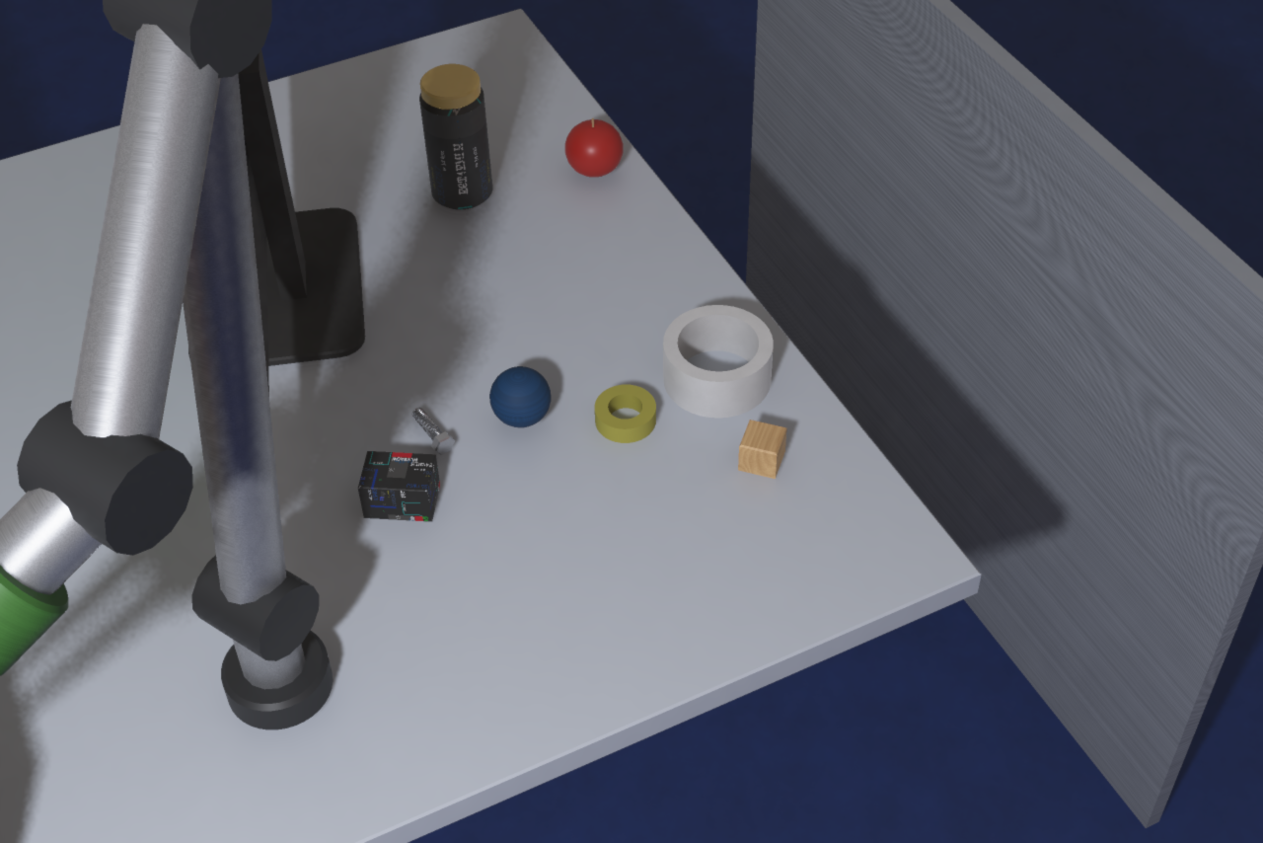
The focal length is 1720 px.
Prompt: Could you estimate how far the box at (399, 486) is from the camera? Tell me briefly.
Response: The z-distance from the camera to the box at (399, 486) is 1.50 meters.

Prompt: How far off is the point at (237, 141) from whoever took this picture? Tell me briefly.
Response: The distance between the lens and the point at (237, 141) is 1.05 meters.

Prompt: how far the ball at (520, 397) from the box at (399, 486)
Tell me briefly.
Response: Going straight from the ball at (520, 397) to the box at (399, 486) covers 0.14 meters.

